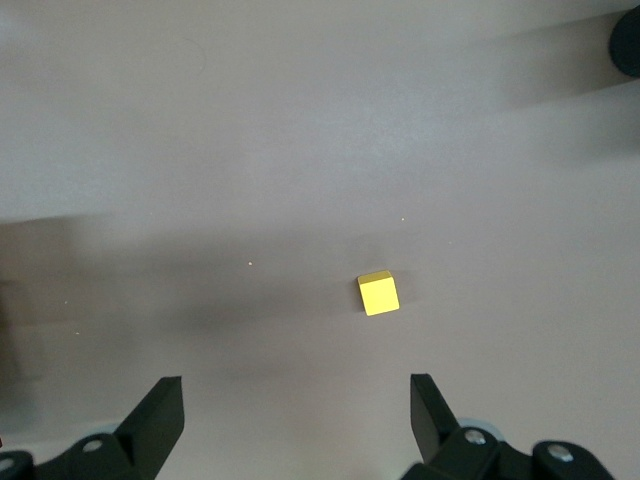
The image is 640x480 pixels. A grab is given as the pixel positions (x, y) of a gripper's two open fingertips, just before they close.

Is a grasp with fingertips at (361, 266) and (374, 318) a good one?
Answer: Yes

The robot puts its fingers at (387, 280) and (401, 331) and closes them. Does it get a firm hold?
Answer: No

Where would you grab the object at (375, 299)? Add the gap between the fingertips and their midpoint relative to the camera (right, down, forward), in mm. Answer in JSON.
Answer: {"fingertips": [[354, 295], [399, 285]], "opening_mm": 69, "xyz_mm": [83, 74, 587]}

